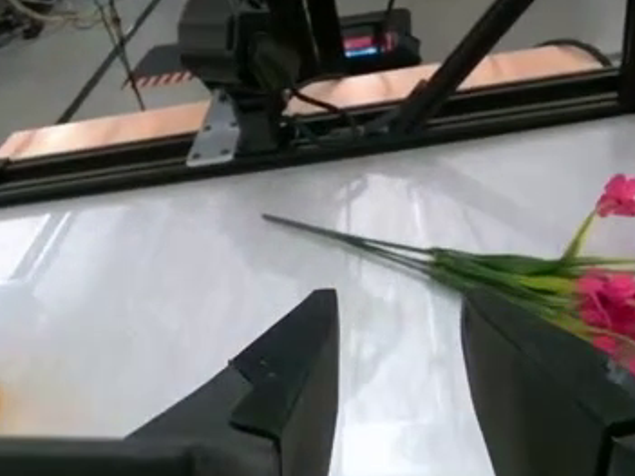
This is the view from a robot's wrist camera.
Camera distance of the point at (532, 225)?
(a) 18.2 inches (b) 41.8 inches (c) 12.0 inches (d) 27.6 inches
a
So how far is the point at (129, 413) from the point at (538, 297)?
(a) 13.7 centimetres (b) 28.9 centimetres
b
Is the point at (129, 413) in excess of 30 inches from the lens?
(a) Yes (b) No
b
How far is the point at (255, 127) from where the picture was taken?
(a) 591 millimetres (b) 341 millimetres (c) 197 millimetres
a
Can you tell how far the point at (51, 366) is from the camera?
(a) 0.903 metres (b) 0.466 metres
b
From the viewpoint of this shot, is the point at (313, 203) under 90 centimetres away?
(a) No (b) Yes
b
